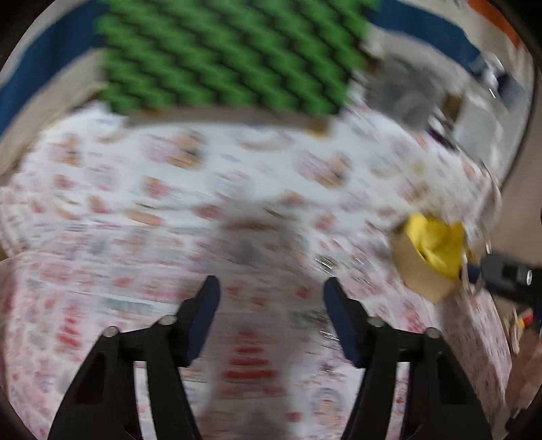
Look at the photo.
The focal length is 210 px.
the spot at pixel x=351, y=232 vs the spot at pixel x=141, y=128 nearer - the spot at pixel x=141, y=128
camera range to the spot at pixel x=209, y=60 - 0.090 meters
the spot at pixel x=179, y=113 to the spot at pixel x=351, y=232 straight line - 0.229 meters
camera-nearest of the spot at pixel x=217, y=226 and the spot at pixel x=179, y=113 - the spot at pixel x=179, y=113
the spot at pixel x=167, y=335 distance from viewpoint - 0.060 meters
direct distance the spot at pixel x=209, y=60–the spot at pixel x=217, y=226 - 0.168 meters
